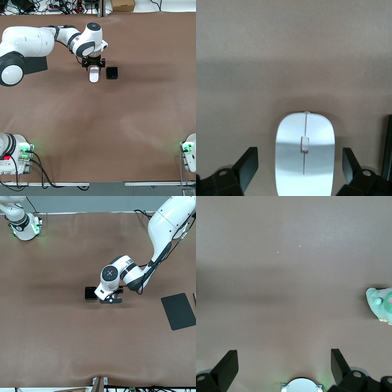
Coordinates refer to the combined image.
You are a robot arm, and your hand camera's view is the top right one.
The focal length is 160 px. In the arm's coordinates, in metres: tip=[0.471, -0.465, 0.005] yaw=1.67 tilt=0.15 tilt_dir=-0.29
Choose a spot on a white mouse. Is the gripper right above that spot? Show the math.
White mouse: at (305, 156)
Spot straight below the gripper: (300, 158)
Gap right in the picture ≈ 0.007 m
Gap up in the picture ≈ 0.009 m
Picture right, in the arm's axes = (cos(yaw), sin(yaw)) = (cos(1.67), sin(1.67)) = (-0.099, 0.995)
Picture up, in the arm's axes = (-sin(yaw), cos(yaw)) = (-0.995, -0.099)
Move = gap right × picture right + gap up × picture up = 0.007 × (-0.099, 0.995) + 0.009 × (-0.995, -0.099) = (-0.010, 0.006) m
New position = tip + move = (0.471, -0.465) + (-0.010, 0.006) = (0.461, -0.459) m
Distance to move = √((-0.010)² + 0.006²) = 0.012 m
Lined up (within 0.02 m)? 0.012 < 0.02, so yes
